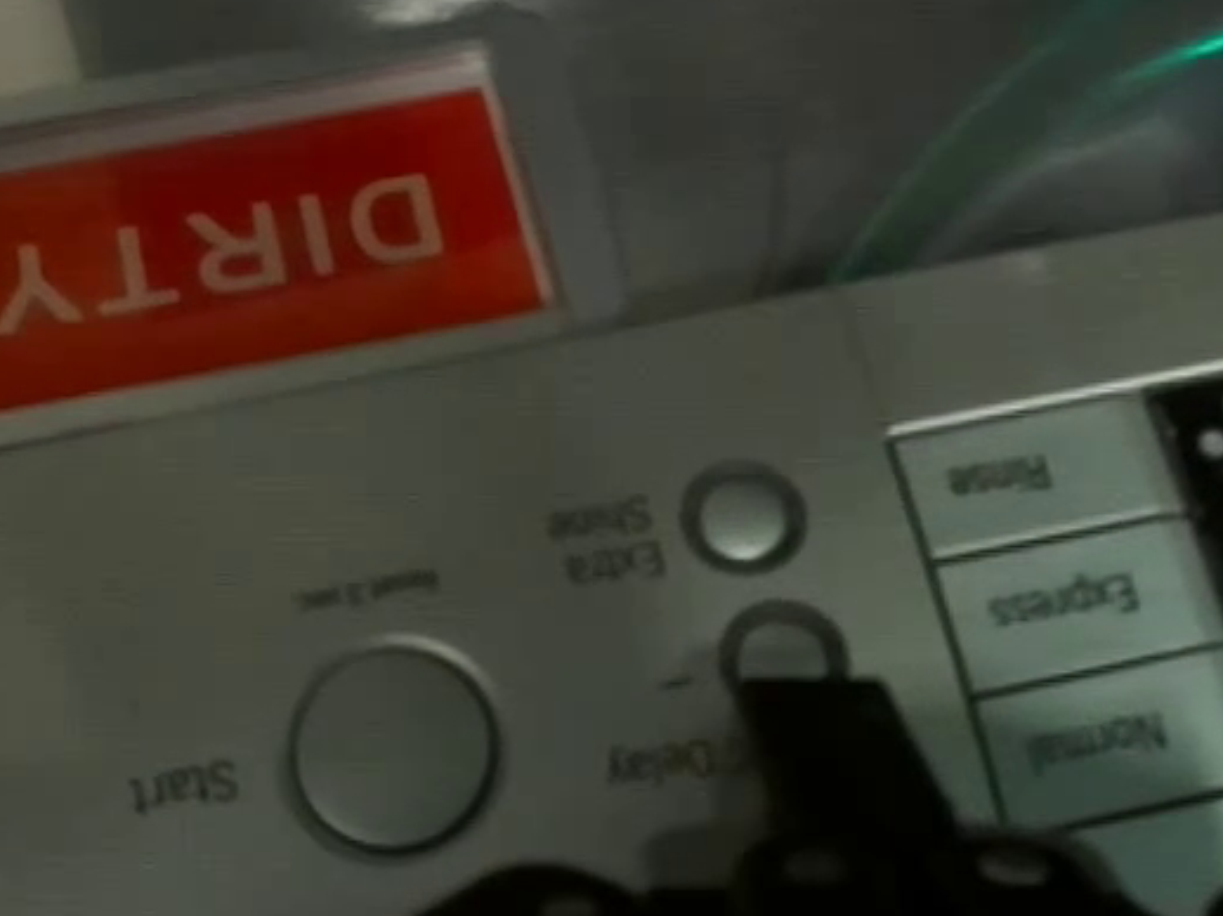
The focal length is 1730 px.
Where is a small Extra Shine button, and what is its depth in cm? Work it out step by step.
Pixel: (744, 520)
Edge pixels: (681, 518), (803, 518)
Size in the image = 803 - 681 = 122 px
Actual size ~ 1.3 cm
Depth = focal length * actual size / size in the image = 1730 * 1.3 / 122 = 18.4 cm
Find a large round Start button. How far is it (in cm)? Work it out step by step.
Pixel: (397, 742)
Edge pixels: (290, 784), (493, 716)
Size in the image = sqrt((493 - 290)**2 + (784 - 716)**2) = 214 px
Actual size ~ 2.2 cm
Depth = focal length * actual size / size in the image = 1730 * 2.2 / 214 = 17.8 cm
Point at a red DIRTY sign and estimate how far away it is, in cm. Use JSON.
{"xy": [218, 251], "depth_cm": 20.8}
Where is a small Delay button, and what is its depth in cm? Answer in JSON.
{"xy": [785, 648], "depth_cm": 18.0}
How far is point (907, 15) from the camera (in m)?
0.229
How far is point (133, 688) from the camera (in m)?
0.179
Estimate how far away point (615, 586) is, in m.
0.183
